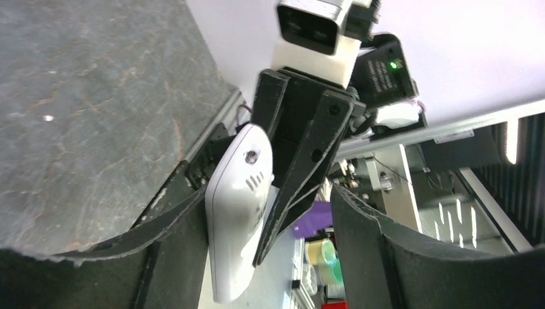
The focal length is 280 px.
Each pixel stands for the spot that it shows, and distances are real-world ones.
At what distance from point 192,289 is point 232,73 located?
712 millimetres

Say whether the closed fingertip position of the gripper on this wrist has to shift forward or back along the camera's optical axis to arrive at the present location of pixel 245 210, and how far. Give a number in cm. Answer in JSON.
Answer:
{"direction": "back", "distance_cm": 2.6}

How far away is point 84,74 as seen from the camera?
333mm

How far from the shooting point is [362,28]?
0.172 meters

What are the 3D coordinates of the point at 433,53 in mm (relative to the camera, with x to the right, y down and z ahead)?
(395, -256, 692)

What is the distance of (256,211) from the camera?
130mm

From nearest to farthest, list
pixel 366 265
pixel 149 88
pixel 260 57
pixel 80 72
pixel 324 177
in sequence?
1. pixel 366 265
2. pixel 324 177
3. pixel 80 72
4. pixel 149 88
5. pixel 260 57

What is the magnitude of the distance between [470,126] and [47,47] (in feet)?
3.083

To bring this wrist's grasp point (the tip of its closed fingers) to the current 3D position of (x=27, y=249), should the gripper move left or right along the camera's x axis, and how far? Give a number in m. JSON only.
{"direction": "left", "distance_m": 0.214}

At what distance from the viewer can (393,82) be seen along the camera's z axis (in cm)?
24.0

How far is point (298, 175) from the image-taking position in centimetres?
18.7

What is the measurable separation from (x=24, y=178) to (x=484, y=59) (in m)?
0.909

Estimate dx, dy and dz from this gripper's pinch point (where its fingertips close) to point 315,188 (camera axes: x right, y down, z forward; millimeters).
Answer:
(35, 9, 81)

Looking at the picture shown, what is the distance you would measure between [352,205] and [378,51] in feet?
0.614

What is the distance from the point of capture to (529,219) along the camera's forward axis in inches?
112.62

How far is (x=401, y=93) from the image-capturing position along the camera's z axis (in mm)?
243

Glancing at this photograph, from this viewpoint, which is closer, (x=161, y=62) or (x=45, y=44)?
(x=45, y=44)

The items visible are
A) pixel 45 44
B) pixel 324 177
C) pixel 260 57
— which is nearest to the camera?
pixel 324 177

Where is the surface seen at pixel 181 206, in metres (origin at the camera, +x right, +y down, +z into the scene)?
(-0.037, 0.020, 0.108)

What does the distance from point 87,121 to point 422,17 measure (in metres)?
0.713

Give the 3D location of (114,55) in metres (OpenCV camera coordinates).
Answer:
(-0.229, -0.140, 0.387)

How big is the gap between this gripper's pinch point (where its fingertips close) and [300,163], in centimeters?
4.5

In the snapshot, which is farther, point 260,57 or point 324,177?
point 260,57

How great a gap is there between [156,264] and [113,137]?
0.331 meters

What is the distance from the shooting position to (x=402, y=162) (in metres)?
0.944

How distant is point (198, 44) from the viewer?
63.5 cm

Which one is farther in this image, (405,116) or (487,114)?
(487,114)
